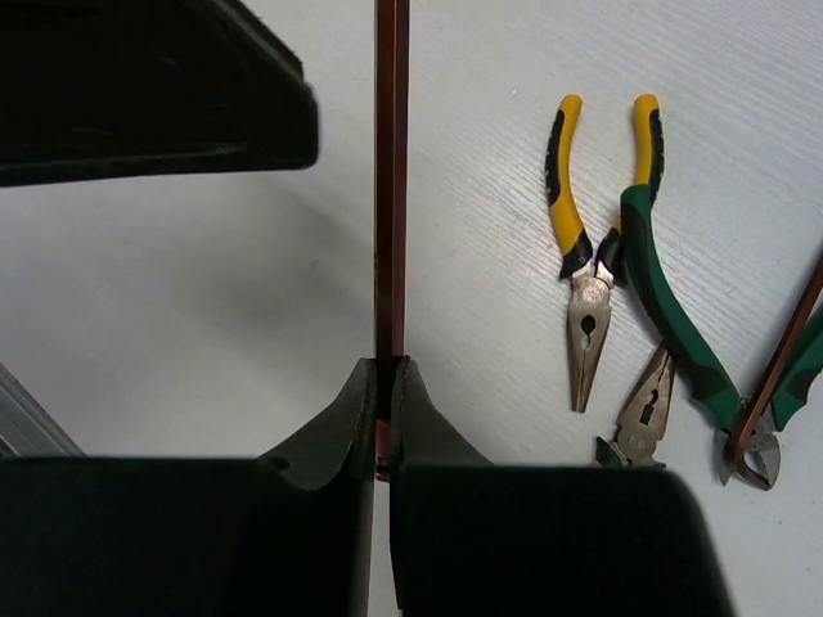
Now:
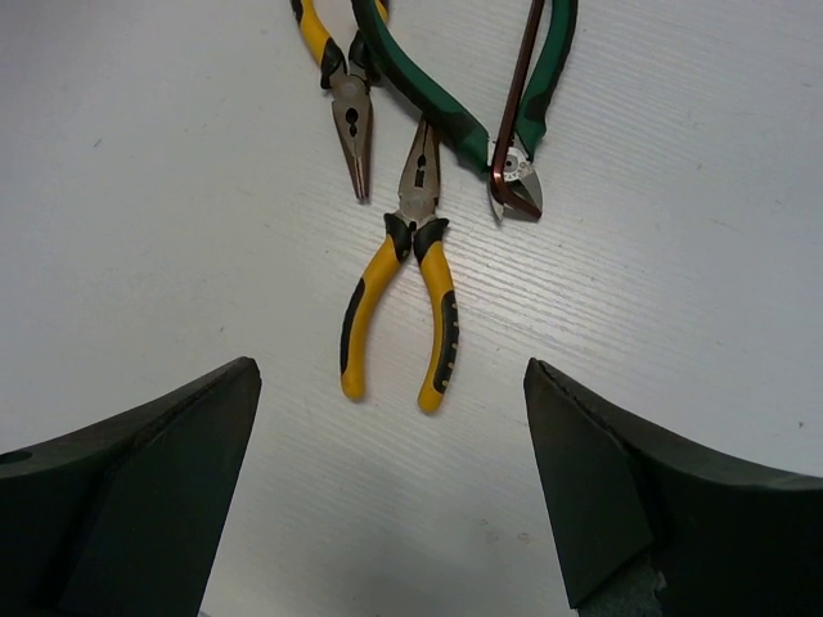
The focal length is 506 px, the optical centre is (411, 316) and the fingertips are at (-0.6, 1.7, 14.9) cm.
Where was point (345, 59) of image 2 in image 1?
[593, 258]
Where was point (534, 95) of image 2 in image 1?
[802, 369]
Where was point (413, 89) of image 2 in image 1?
[667, 327]
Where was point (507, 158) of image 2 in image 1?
[752, 427]
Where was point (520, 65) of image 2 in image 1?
[792, 335]
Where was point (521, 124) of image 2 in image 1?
[779, 395]
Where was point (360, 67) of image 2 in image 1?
[609, 272]
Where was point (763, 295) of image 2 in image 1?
out of view
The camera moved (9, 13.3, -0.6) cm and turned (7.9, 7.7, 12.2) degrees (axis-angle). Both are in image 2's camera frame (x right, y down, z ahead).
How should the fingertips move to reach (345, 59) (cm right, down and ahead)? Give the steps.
In image 1: (593, 258)
Lens distortion: small
With the camera's turn undone = (593, 258) rotated by (-7.9, -7.7, -12.2) degrees = (510, 300)
Disparity in y = 300 - 59 = 241 px
Pixels from centre = 300 - 316 = -16 px
Depth = (focal length * move down - pixels from centre * move ahead) / disparity = (506 * 13.3 - (-16) * (-0.6)) / 241 = (6729.8 - 9.6) / 241 = 6720.2 / 241 = 27.9 cm
Right of the camera = (x - centre x) * depth / focal length = (345 - 411) * 27.9 / 506 = -3.6 cm
Down from the camera = (y - centre y) * depth / focal length = (59 - 316) * 27.9 / 506 = -14.2 cm
Offset = (right, down, depth) - fingertips = (-3.6, -14.2, 27.9) - (-0.6, 1.7, 14.9) = (-3.0, -15.9, 13.0) cm
Would closing now pinch that exact spot? no
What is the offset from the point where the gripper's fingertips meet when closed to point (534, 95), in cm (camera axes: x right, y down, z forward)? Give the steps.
In image 1: (802, 369)
Lens distortion: small
With the camera's turn undone = (802, 369) rotated by (-7.9, -7.7, -12.2) degrees = (716, 361)
Disparity in y = 361 - 95 = 266 px
Pixels from centre = 361 - 316 = 45 px
Depth = (focal length * move down - pixels from centre * move ahead) / disparity = (506 * 13.3 - 45 * (-0.6)) / 266 = (6729.8 - (-27)) / 266 = 6756.8 / 266 = 25.4 cm
Right of the camera = (x - centre x) * depth / focal length = (534 - 411) * 25.4 / 506 = 6.2 cm
Down from the camera = (y - centre y) * depth / focal length = (95 - 316) * 25.4 / 506 = -11.1 cm
Offset = (right, down, depth) - fingertips = (6.2, -11.1, 25.4) - (-0.6, 1.7, 14.9) = (6.8, -12.8, 10.5) cm
Would closing now pinch that exact spot? no
